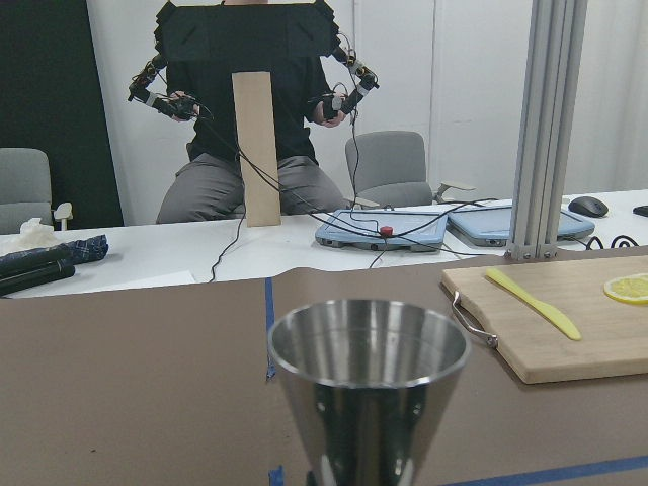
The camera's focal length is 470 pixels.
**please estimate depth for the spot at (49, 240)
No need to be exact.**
45 inches

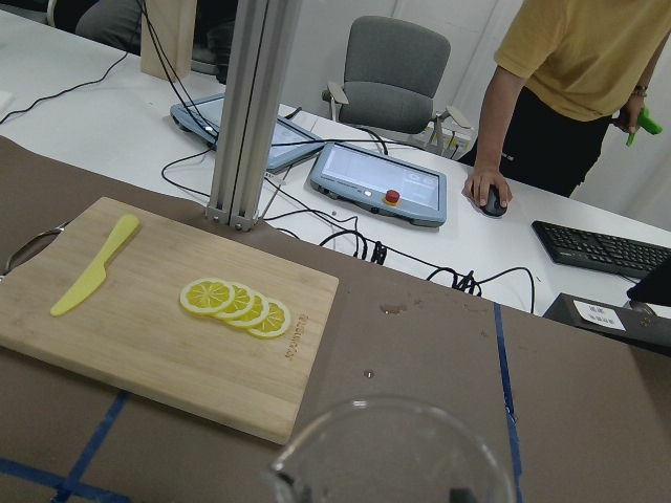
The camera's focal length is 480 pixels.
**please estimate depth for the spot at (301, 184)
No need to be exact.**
40 inches

